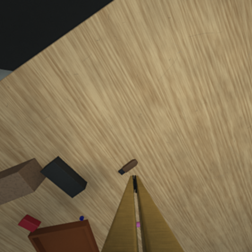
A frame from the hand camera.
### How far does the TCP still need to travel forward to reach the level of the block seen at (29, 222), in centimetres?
Approximately 8.1 centimetres

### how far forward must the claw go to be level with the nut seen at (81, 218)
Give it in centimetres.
Approximately 9.9 centimetres

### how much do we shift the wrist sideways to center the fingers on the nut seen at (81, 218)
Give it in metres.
0.120 metres to the left

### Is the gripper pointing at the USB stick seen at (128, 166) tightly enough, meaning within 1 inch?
Nope

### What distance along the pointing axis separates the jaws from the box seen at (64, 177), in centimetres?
Approximately 7.6 centimetres

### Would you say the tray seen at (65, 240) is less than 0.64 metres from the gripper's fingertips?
Yep

